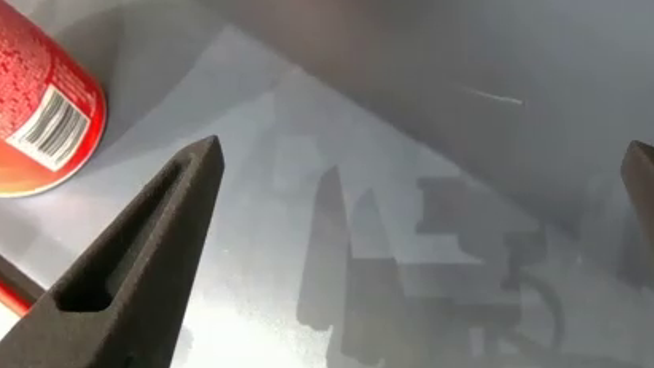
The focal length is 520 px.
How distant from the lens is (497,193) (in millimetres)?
234

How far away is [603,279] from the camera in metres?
0.219

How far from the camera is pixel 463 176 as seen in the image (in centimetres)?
23.8

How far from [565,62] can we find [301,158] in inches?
5.63

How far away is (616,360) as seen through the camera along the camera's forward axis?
0.682 feet

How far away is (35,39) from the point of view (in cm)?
21.0

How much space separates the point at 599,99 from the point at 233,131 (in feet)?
0.591

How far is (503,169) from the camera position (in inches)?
9.37

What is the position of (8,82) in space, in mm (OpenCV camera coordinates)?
(-112, -36, 198)

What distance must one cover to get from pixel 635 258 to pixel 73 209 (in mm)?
248

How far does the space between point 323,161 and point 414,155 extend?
0.139 ft

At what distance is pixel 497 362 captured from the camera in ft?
0.691

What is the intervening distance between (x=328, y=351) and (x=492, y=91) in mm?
145

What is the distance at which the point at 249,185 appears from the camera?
24.0cm

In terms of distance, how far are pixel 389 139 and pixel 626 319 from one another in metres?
0.132

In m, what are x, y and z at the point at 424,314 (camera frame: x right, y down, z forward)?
(0.042, 0.055, 0.219)

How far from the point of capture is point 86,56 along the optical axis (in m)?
0.262

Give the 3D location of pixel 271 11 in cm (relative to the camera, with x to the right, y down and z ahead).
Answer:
(-2.8, -8.8, 27.0)
